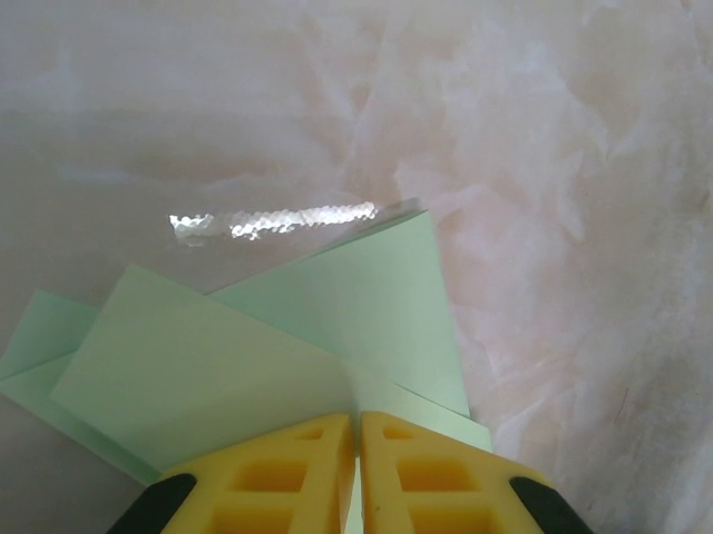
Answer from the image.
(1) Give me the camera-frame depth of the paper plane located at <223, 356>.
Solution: 0.079 metres
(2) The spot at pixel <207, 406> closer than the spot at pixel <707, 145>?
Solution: yes
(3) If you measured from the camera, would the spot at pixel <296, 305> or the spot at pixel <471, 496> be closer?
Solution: the spot at pixel <471, 496>
